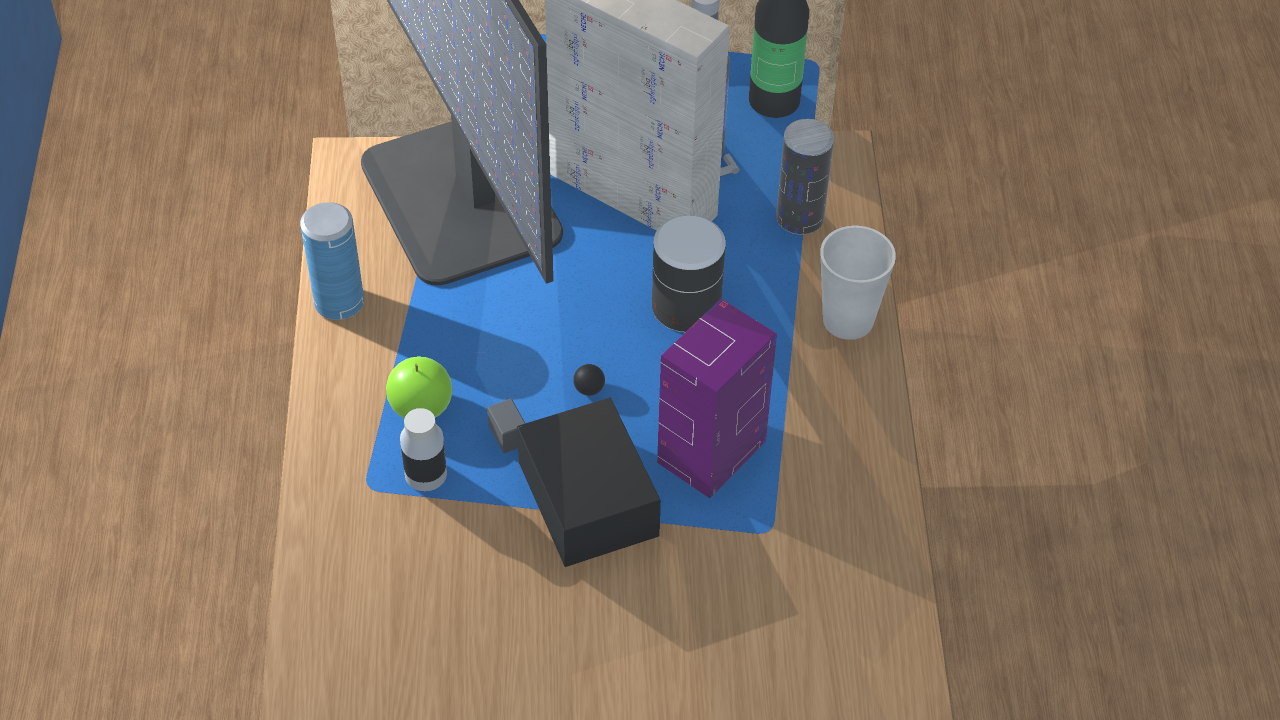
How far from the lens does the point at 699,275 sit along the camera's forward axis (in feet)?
6.90

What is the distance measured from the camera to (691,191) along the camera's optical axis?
2.18 metres

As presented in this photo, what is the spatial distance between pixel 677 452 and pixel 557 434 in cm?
12.0

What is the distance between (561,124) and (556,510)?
0.49m

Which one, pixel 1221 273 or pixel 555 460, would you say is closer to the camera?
pixel 555 460

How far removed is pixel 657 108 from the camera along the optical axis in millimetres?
2119

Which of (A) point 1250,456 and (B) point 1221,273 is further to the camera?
(B) point 1221,273

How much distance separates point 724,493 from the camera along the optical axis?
2051 millimetres

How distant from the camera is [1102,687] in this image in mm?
2802

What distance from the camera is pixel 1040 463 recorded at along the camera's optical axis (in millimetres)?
3031

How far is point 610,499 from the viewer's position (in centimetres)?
196.8

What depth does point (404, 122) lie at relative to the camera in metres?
2.80

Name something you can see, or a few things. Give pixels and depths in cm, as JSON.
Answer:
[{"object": "bottle", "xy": [423, 451], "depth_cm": 199.8}, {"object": "ball", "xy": [589, 379], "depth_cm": 210.0}]

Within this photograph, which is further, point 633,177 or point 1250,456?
point 1250,456

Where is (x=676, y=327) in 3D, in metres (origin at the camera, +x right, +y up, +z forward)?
(0.038, 0.034, 2.169)

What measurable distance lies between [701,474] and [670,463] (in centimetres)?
4.2

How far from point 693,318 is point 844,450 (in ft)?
0.70

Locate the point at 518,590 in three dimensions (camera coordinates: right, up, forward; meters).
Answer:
(-0.117, -0.222, 1.979)
